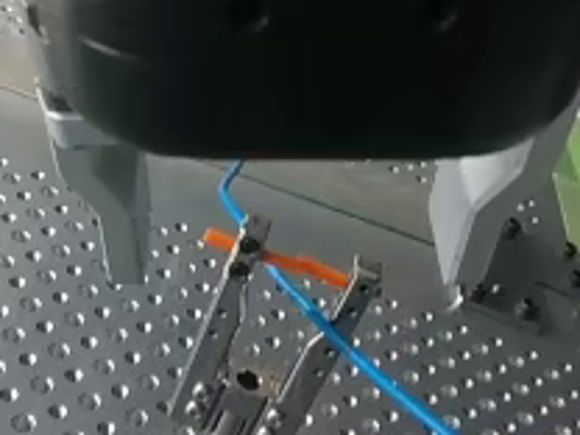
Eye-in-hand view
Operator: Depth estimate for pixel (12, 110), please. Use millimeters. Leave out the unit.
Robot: 472
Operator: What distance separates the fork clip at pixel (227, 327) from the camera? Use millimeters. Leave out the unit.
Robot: 193
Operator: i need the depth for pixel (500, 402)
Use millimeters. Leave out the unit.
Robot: 425
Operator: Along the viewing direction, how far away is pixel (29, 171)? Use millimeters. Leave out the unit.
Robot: 434
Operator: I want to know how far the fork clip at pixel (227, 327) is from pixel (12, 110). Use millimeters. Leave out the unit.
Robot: 325
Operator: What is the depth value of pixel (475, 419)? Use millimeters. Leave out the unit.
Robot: 409
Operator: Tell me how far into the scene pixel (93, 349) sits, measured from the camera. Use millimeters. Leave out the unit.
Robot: 357
